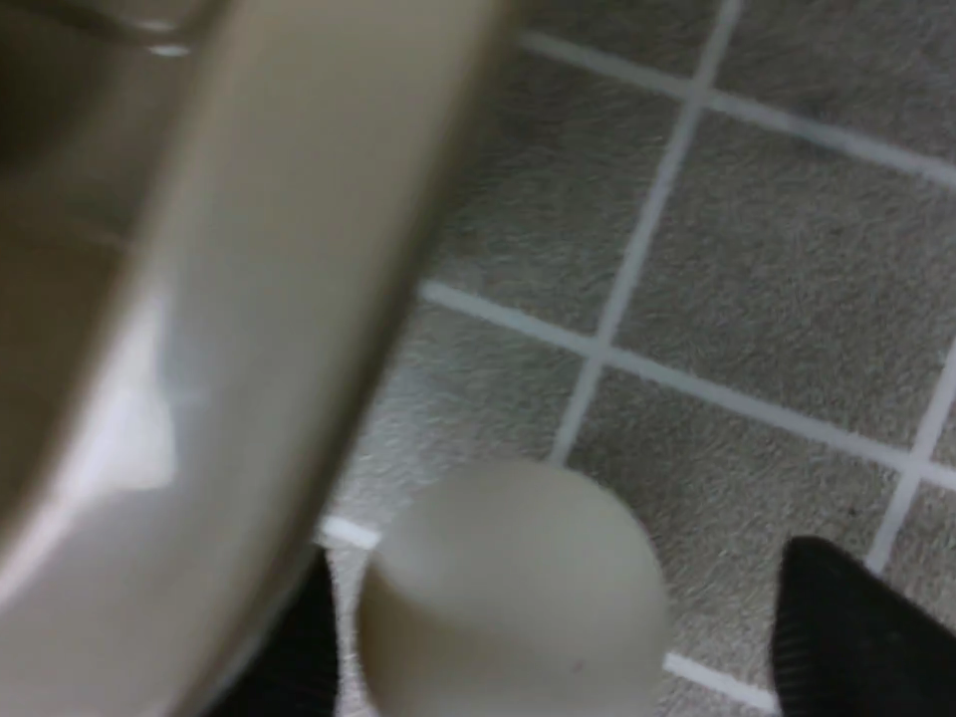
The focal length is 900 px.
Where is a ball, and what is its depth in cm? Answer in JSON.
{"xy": [514, 623], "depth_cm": 10.4}
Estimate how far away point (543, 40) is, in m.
0.14
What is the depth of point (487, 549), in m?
0.10
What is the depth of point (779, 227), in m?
0.13
